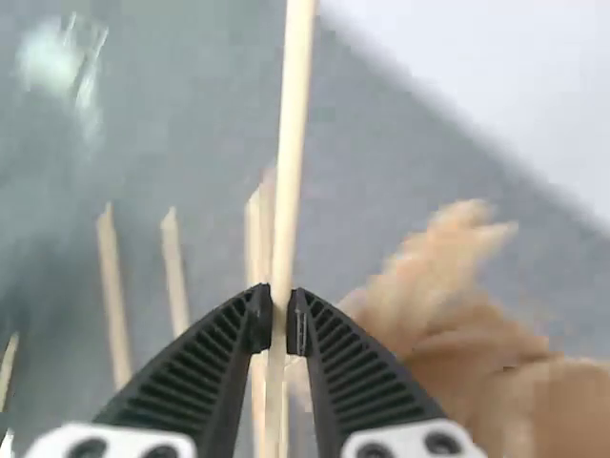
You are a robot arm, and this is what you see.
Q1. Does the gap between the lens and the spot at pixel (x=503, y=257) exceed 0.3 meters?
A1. yes

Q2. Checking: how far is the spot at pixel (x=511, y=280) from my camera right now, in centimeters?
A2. It's 41.2 centimeters away.

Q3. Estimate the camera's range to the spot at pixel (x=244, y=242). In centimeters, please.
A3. Maybe 35.7 centimeters.

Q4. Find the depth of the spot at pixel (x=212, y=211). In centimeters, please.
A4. 35.9 centimeters, roughly.

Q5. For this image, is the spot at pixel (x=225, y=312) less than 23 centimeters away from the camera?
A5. yes

